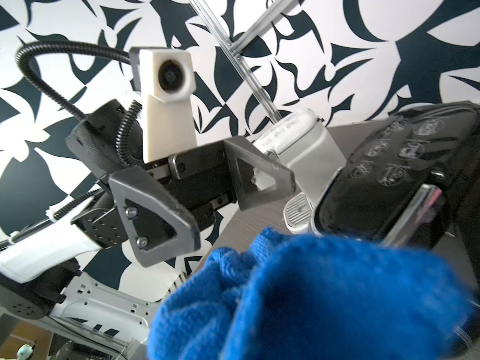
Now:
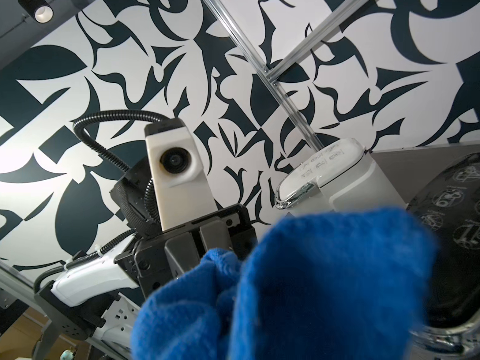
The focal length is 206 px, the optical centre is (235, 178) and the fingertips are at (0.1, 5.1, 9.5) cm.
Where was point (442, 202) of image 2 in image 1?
[372, 152]
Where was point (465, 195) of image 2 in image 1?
[389, 145]
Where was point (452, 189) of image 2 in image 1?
[380, 141]
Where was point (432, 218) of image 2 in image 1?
[363, 166]
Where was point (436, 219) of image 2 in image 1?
[367, 166]
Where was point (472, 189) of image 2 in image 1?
[395, 141]
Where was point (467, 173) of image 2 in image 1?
[392, 127]
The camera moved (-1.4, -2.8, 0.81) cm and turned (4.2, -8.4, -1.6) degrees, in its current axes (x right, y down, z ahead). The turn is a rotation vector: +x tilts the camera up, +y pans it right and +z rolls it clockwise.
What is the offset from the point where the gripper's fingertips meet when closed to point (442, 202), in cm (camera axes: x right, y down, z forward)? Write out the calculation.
In image 1: (372, 152)
Lens distortion: small, but non-square pixels can throw off triangulation
Depth by eye: about 20.0 cm
Right of the camera: about 20.2 cm
Down from the camera: about 2.2 cm
Offset = (right, down, depth) - fingertips = (20.2, 2.2, 20.0) - (0.1, 5.1, 9.5) = (20.1, -2.9, 10.5) cm
Between the fingers? no
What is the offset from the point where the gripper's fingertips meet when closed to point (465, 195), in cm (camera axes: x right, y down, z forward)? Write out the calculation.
In image 1: (389, 145)
Lens distortion: small, but non-square pixels can throw off triangulation
Depth by eye: about 19.0 cm
Right of the camera = (x - centre x) * depth / focal length = (465 - 235) * 19.0 / 206 = 21.2 cm
Down from the camera = (y - centre y) * depth / focal length = (195 - 178) * 19.0 / 206 = 1.6 cm
Offset = (right, down, depth) - fingertips = (21.2, 1.6, 19.0) - (0.1, 5.1, 9.5) = (21.1, -3.5, 9.5) cm
Between the fingers? no
